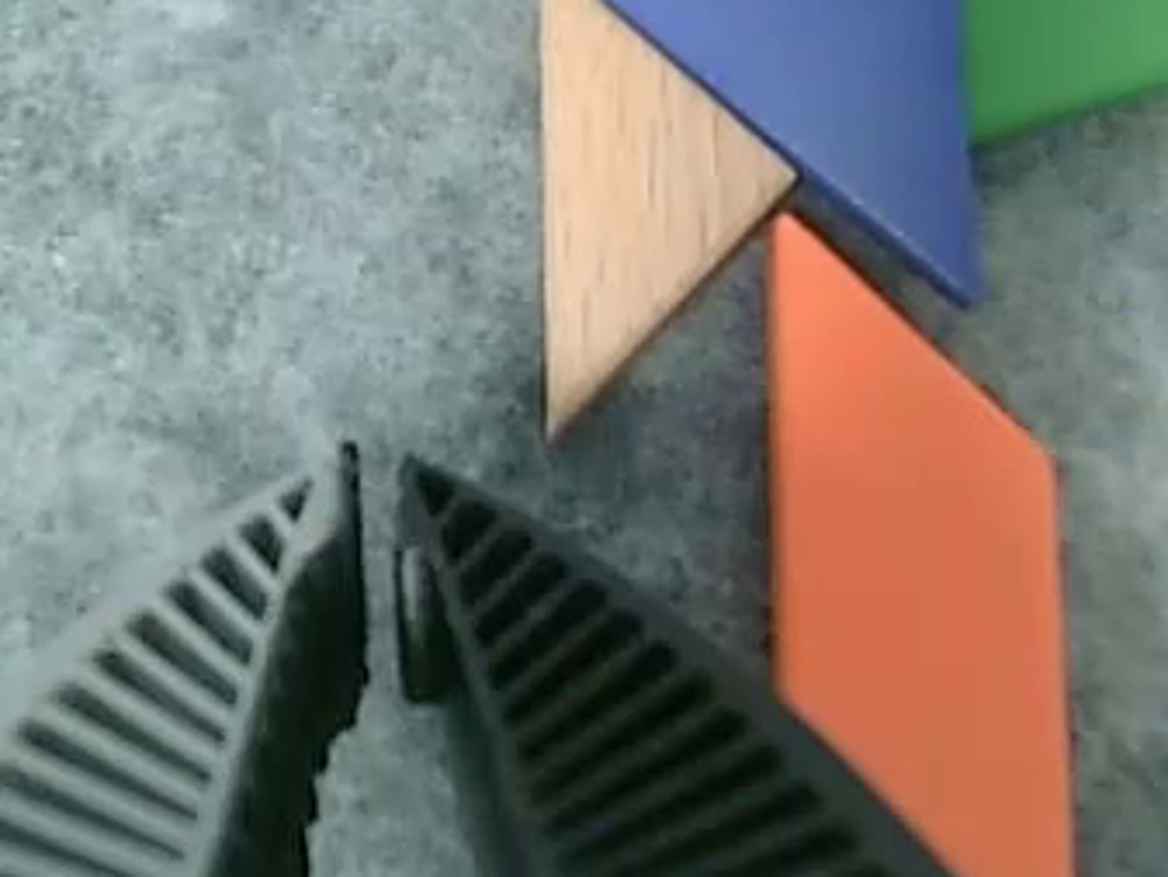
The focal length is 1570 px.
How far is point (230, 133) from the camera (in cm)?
14.6
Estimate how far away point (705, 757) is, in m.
0.094
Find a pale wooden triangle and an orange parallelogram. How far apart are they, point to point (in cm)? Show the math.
Pale wooden triangle: pixel (656, 178), depth ~ 13.5 cm
Orange parallelogram: pixel (913, 497), depth ~ 12.9 cm
Difference in the image plane ~ 3.3 cm
Depth difference = 13.5 - 12.9 = 0.6 cm
Distance = sqrt(difference in the image plane**2 + depth difference**2) = sqrt(3.3**2 + 0.6**2) = 3.4 cm
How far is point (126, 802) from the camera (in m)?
0.089
